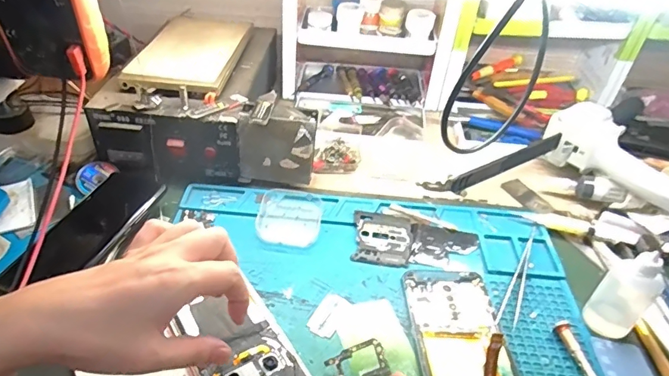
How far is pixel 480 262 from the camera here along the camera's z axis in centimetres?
45.8

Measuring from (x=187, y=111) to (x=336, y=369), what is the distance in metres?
0.29

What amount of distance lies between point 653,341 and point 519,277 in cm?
10.6

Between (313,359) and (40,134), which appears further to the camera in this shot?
(40,134)

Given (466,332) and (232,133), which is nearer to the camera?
(466,332)

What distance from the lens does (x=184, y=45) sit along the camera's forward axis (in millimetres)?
572

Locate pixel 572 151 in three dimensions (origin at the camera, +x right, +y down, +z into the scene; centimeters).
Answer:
(25.9, -3.9, 54.7)

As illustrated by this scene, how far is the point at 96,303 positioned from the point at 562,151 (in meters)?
0.50

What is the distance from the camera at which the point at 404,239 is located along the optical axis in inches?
18.32

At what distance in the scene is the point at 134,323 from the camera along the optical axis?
0.847ft

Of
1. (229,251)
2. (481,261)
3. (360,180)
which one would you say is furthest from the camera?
(360,180)

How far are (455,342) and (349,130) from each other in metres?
0.32

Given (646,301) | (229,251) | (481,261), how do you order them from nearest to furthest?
1. (229,251)
2. (646,301)
3. (481,261)

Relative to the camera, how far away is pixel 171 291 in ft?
0.88

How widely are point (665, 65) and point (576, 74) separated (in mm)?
133

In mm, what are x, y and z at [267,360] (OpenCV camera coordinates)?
(-52, 132, 345)

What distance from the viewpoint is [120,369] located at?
0.853 feet

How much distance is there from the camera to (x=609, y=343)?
0.40m

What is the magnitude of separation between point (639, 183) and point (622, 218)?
0.124 feet

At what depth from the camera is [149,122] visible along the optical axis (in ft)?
1.55

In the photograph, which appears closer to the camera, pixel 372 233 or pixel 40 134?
pixel 372 233

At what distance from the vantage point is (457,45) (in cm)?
62.5

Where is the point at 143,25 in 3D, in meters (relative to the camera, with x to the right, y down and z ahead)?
(-0.278, -0.235, 0.655)
